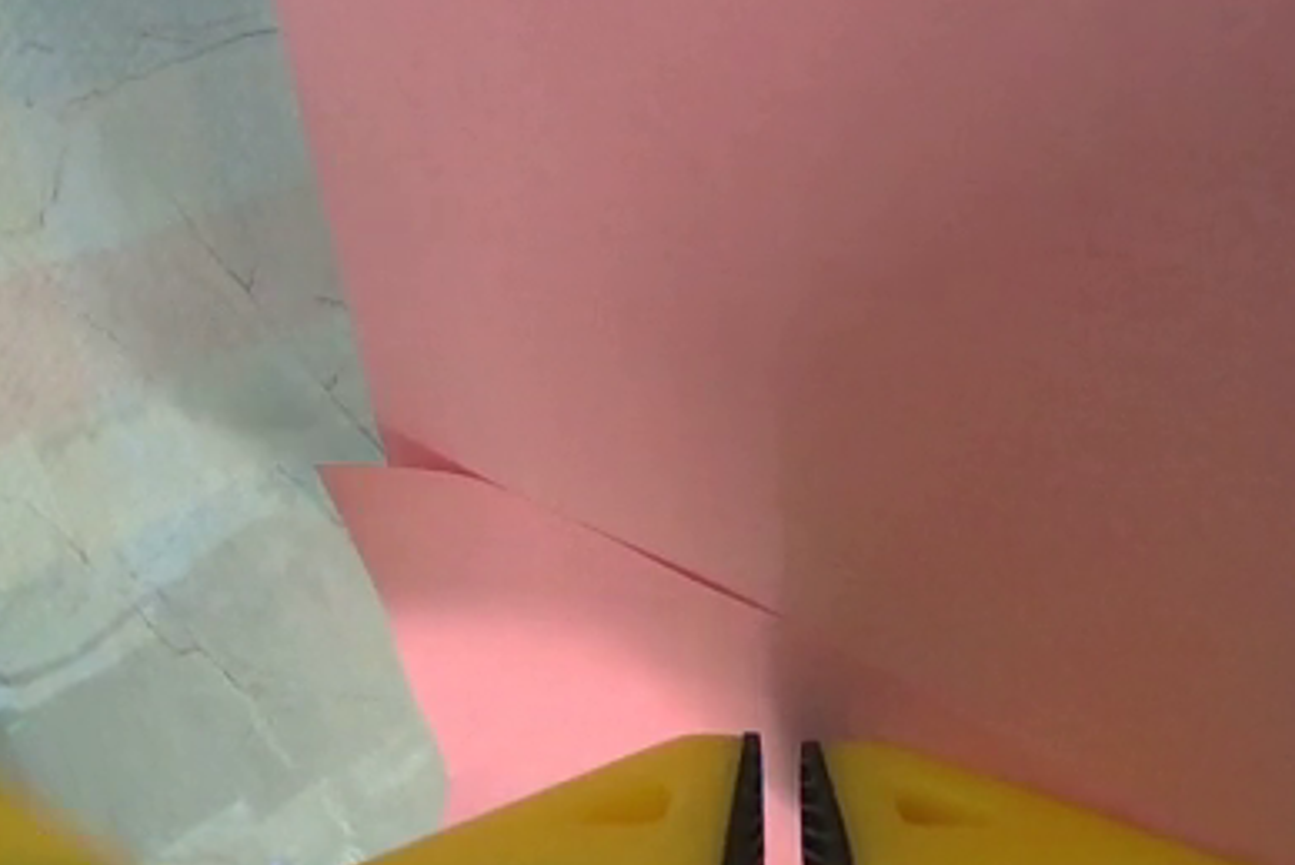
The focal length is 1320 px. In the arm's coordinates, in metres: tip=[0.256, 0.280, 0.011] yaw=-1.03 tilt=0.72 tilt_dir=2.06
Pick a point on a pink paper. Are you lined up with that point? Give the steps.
Pink paper: pixel (1076, 85)
Where the gripper would land if lowered vertically: (810, 782)
Offset right in the picture: about 0.018 m
Offset up in the picture: about 0.053 m
Picture right, in the arm's axes = (cos(yaw), sin(yaw)) = (cos(-1.03), sin(-1.03)) = (0.515, -0.857)
Picture up, in the arm's axes = (-sin(yaw), cos(yaw)) = (0.857, 0.515)
Move = offset right * picture right + offset up * picture up = 0.018 * (0.515, -0.857) + 0.053 * (0.857, 0.515) = (0.055, 0.012) m
New position = tip + move = (0.256, 0.280) + (0.055, 0.012) = (0.311, 0.292) m
Distance to move = sqrt(0.055^2 + 0.012^2) = 0.056 m
Lined up (within 0.02 m)? 0.056 >= 0.02, so no
